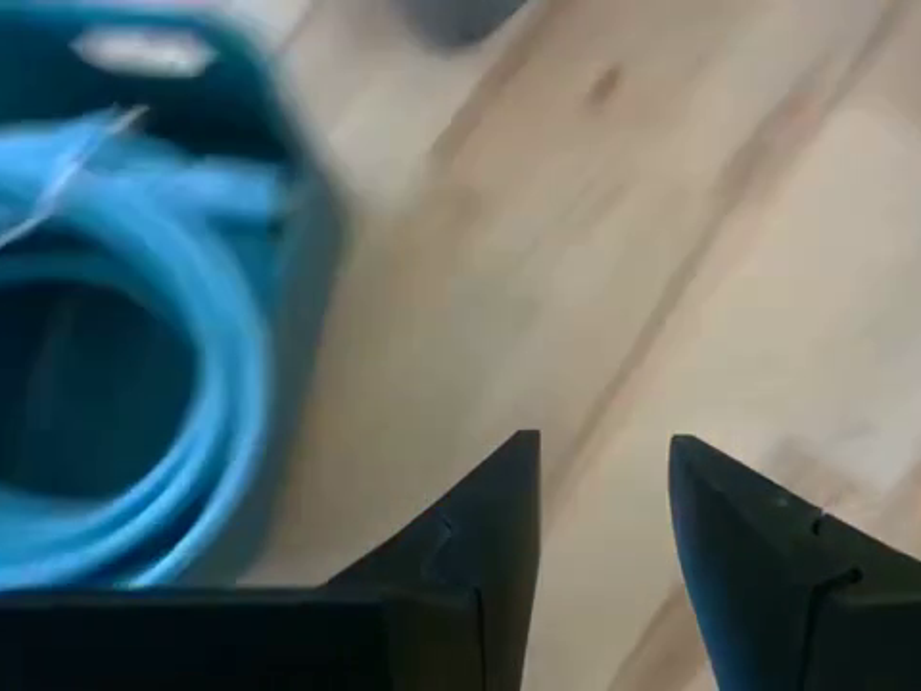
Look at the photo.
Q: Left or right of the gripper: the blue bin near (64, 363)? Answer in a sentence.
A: Horizontally, the blue bin near (64, 363) is offset from the gripper to the left.
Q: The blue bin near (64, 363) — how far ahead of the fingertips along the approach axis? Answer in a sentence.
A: The blue bin near (64, 363) lies ahead of the gripper tips, along the gripper axis, by 11.2 cm.
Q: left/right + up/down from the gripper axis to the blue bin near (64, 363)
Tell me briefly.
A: The gripper should go 18.7 cm left and 2.5 cm down.
